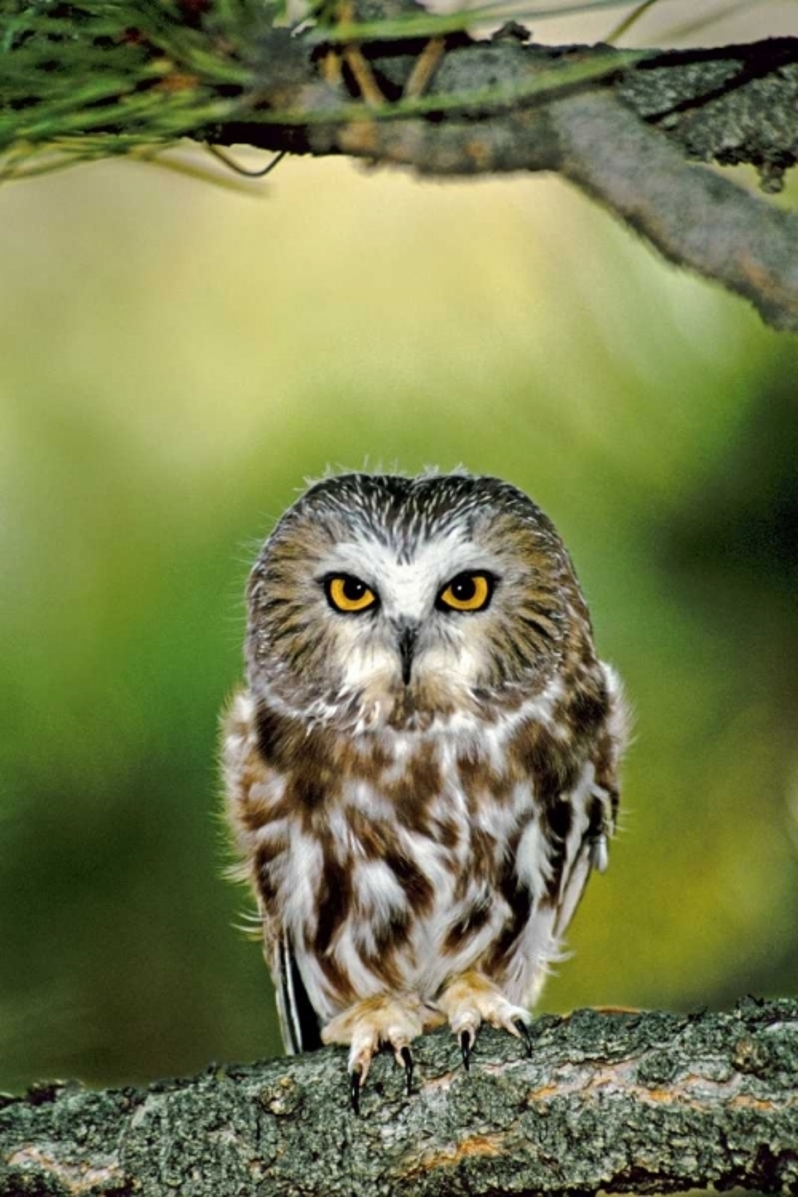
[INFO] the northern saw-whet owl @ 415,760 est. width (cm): 9.4
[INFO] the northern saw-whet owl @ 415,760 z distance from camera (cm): 52.4
